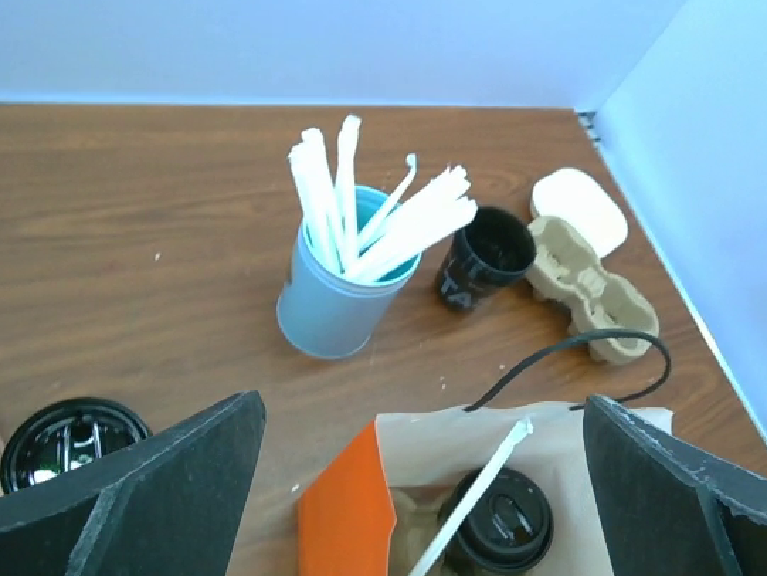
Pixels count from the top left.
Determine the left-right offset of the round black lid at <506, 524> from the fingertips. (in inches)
For the round black lid at <506, 524>: 2.1in right.
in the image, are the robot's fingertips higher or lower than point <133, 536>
The robot's fingertips are higher in the image.
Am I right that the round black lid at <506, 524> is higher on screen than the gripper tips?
No.
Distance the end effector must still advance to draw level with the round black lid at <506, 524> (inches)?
The round black lid at <506, 524>: 3.5in.
